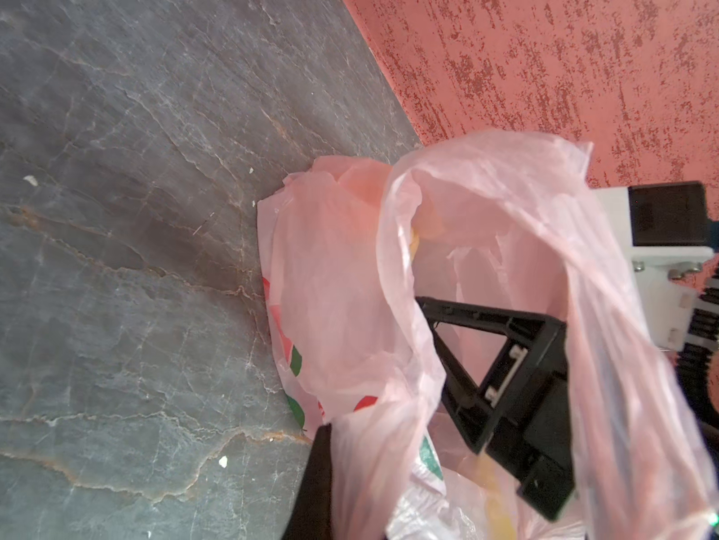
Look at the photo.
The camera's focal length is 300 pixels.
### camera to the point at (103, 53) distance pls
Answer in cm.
About 18.5 centimetres

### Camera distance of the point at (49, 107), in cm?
About 15.7 centimetres

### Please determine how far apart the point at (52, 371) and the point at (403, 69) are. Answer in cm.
About 58.9 centimetres

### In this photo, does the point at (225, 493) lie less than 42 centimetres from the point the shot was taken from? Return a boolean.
True

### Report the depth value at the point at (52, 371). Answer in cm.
About 13.9 centimetres

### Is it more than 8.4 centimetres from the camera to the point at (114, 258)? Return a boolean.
True

